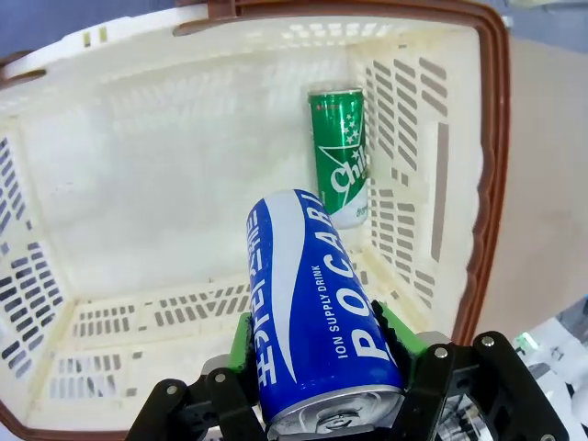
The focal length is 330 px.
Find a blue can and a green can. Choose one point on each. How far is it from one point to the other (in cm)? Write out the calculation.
Blue can: pixel (312, 313), depth ≈ 11.0 cm
Green can: pixel (342, 156), depth ≈ 29.4 cm
Difference across the image ≈ 10.0 cm
Depth difference = 29.4 - 11.0 = 18.4 cm
Total distance = sqrt(difference across the image^2 + depth difference^2) = sqrt(10.0^2 + 18.4^2) = 20.9 cm
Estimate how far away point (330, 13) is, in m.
0.12
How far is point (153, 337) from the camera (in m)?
0.29
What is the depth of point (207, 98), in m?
0.29
